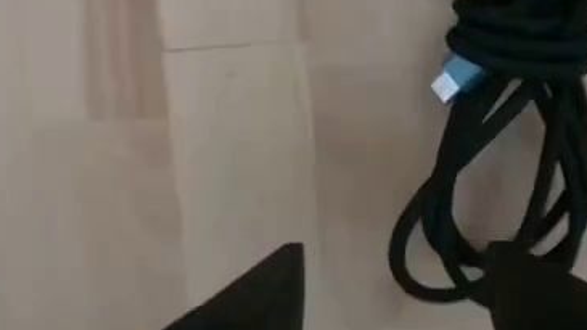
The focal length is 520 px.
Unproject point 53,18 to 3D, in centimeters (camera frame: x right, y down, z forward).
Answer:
(-7.8, -4.8, 18.1)

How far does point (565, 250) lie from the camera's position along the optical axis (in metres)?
0.15

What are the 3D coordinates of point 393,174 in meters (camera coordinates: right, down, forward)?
(0.032, 0.003, 0.168)

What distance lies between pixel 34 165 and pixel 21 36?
43 millimetres

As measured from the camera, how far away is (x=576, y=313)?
6.9 centimetres

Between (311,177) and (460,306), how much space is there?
65 mm

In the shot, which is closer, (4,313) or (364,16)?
(364,16)

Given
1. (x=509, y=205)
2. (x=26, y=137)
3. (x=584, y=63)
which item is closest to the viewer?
(x=584, y=63)

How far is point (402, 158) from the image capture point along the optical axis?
0.17m

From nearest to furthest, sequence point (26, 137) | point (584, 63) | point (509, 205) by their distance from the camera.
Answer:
point (584, 63) → point (509, 205) → point (26, 137)

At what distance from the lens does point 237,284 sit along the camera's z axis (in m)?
0.09

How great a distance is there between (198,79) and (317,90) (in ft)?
0.13

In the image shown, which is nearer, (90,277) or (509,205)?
(509,205)

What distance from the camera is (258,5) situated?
170 mm

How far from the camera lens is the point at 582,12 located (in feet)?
0.44

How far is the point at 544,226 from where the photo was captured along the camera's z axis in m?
0.16

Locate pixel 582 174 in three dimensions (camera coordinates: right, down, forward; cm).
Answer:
(8.6, 0.3, 14.7)

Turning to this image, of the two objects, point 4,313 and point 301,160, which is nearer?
point 301,160

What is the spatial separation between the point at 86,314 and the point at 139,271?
26mm

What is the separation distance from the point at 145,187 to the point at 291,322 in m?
0.10

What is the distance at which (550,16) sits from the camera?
0.443ft

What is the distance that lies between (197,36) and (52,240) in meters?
0.09

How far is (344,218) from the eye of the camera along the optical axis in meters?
0.17
